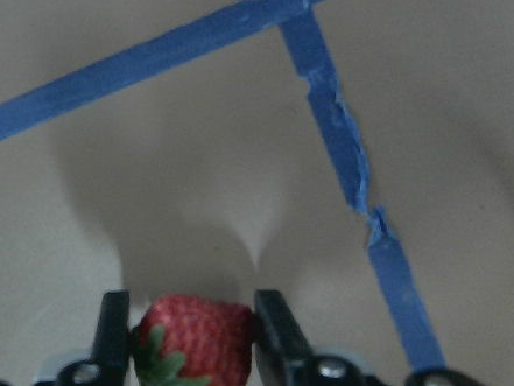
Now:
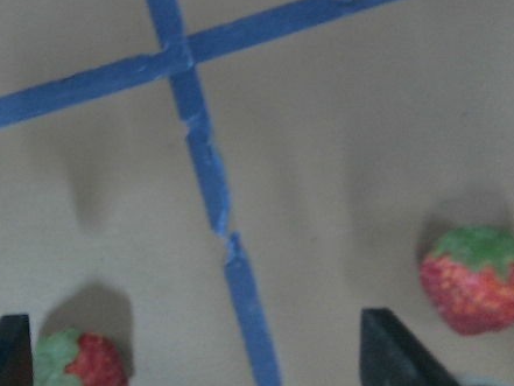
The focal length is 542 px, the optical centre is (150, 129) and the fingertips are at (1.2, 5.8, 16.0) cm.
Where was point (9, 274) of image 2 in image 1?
[111, 272]
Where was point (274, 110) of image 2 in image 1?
[418, 51]
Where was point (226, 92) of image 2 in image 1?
[354, 35]
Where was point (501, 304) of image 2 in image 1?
out of view
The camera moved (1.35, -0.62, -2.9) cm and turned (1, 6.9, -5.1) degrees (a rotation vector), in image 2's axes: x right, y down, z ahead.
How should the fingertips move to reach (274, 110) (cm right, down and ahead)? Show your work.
Match in image 1: (418, 51)
Lens distortion: small
Corrected for the turn = (418, 51) rotated by (-1, -6.9, 5.1) degrees = (346, 84)
Parallax in x = 346 - 274 = 72 px
Pixels from centre = 346 - 150 = 196 px
Depth = (focal length * move right - pixels from centre * move ahead) / parallax = (542 * 1.35 - 196 * (-2.9)) / 72 = (731.7 - (-568.4)) / 72 = 1300.1 / 72 = 18.1 cm
Right of the camera = (x - centre x) * depth / focal length = (274 - 150) * 18.1 / 542 = 4.1 cm
Down from the camera = (y - centre y) * depth / focal length = (110 - 129) * 18.1 / 542 = -0.6 cm
From the fingertips = (right, down, depth) - fingertips = (4.1, -0.6, 18.1) - (1.2, 5.8, 16.0) = (2.9, -6.4, 2.1) cm
Would the fingertips close on that exact spot? no
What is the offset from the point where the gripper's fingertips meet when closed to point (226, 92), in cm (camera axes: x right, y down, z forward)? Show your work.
Match in image 1: (354, 35)
Lens distortion: small
Corrected for the turn = (354, 35) rotated by (-1, -6.9, 5.1) degrees = (289, 63)
Parallax in x = 289 - 226 = 63 px
Pixels from centre = 289 - 150 = 139 px
Depth = (focal length * move right - pixels from centre * move ahead) / parallax = (542 * 1.35 - 139 * (-2.9)) / 63 = (731.7 - (-403.1)) / 63 = 1134.8 / 63 = 18.0 cm
Right of the camera = (x - centre x) * depth / focal length = (226 - 150) * 18.0 / 542 = 2.5 cm
Down from the camera = (y - centre y) * depth / focal length = (92 - 129) * 18.0 / 542 = -1.2 cm
From the fingertips = (right, down, depth) - fingertips = (2.5, -1.2, 18.0) - (1.2, 5.8, 16.0) = (1.3, -7.0, 2.0) cm
Would the fingertips close on that exact spot? no
